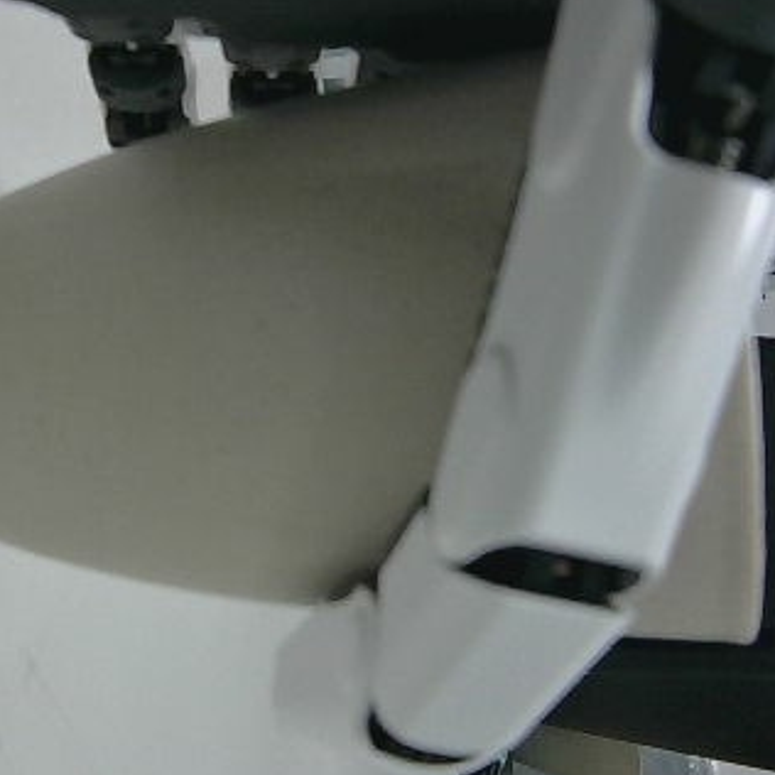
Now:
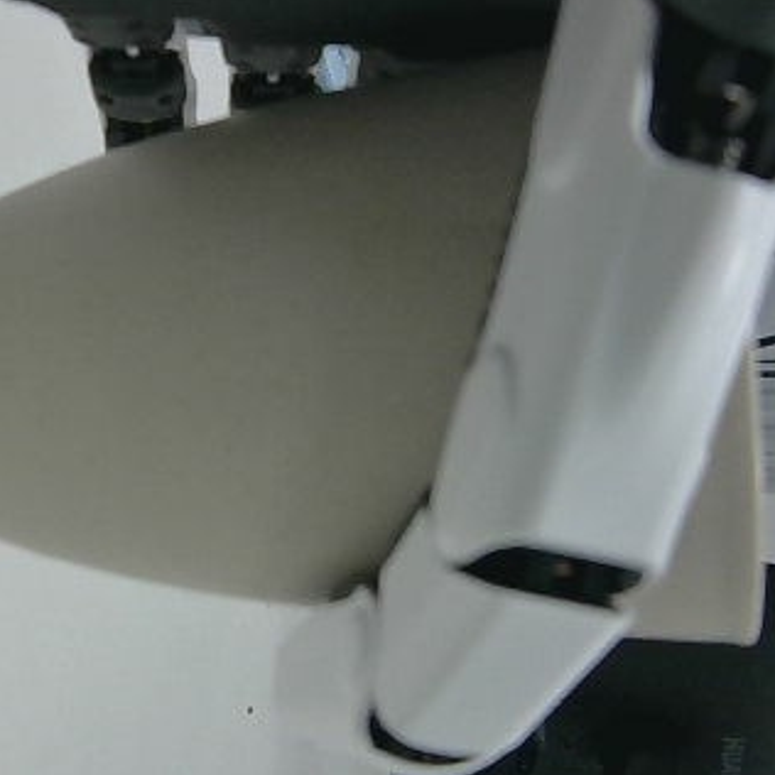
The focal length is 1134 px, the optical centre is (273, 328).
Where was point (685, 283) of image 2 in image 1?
moved
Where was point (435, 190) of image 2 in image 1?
moved
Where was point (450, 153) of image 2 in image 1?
moved
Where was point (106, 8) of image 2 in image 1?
on the gripper
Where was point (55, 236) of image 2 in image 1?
moved
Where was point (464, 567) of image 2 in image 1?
on the gripper
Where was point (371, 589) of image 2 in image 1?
on the gripper
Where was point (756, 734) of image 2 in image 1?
out of view
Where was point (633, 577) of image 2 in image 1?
on the gripper
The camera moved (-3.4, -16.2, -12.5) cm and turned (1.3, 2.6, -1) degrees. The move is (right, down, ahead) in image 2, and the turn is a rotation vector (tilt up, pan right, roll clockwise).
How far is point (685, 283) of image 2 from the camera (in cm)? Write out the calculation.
Same point in image 1: it moved, so can't triangulate
Depth by eye ~ 8.2 cm
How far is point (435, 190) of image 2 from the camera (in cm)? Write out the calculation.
Same point in image 1: it moved, so can't triangulate
Depth by eye ~ 11.9 cm
